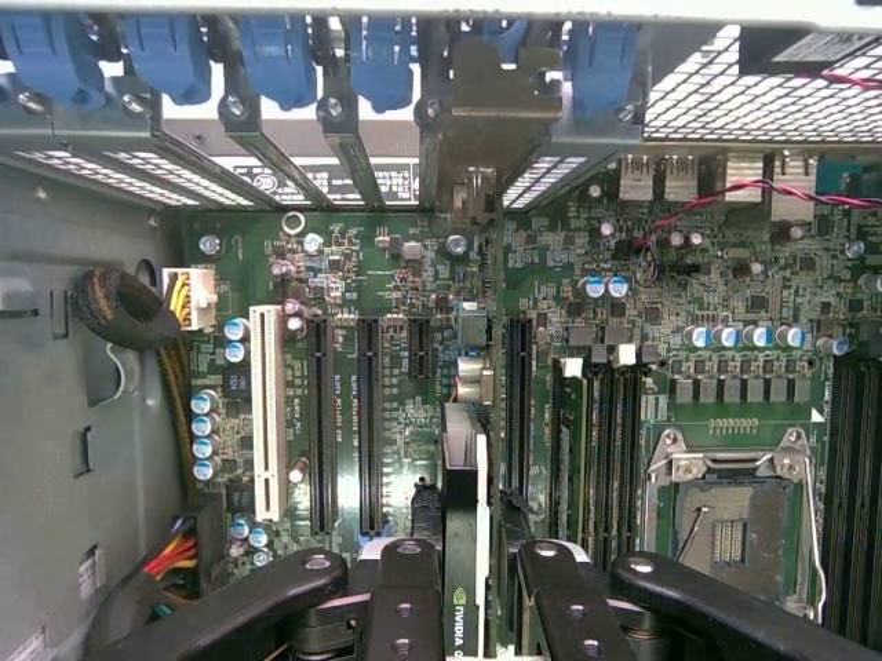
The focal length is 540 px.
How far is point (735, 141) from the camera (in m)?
0.188
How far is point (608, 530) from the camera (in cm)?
23.4
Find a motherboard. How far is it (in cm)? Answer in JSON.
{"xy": [648, 368], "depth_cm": 21.9}
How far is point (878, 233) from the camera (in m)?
0.231
